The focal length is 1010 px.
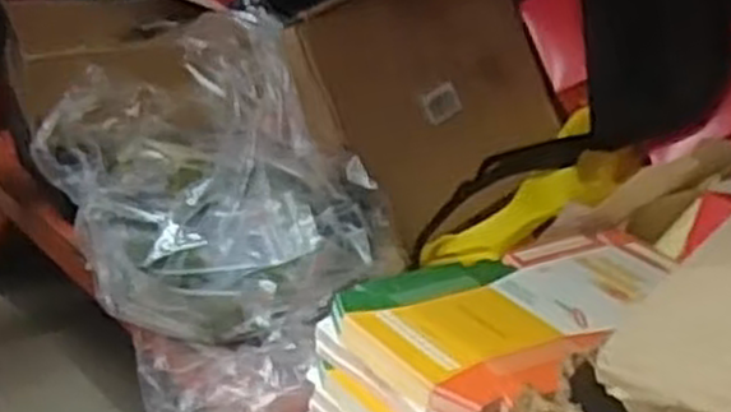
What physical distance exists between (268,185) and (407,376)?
276 millimetres

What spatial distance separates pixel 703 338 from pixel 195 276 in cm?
50.2

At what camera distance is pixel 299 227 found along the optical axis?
910 mm

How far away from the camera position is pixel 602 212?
0.93 meters

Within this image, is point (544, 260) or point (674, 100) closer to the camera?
point (544, 260)

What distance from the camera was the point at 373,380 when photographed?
2.382 feet

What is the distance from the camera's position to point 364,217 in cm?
92.4

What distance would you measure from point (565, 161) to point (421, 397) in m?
0.39

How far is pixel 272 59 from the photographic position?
939 mm

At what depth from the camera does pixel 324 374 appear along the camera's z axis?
76.5 centimetres

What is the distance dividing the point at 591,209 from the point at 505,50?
0.23 metres

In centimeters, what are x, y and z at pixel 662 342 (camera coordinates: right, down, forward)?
(14.5, 6.8, 50.9)

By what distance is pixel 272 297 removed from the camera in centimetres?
88.2

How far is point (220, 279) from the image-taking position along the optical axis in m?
0.89

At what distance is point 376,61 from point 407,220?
160 millimetres

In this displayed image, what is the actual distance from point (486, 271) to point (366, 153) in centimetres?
21.1

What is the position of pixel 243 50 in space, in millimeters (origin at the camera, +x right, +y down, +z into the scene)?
(-116, -145, 957)

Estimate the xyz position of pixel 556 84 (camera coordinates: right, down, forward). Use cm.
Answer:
(19.7, -12.4, 109.8)

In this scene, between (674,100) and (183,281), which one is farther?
(674,100)

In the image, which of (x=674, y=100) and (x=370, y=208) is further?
(x=674, y=100)

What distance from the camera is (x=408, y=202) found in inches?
40.88
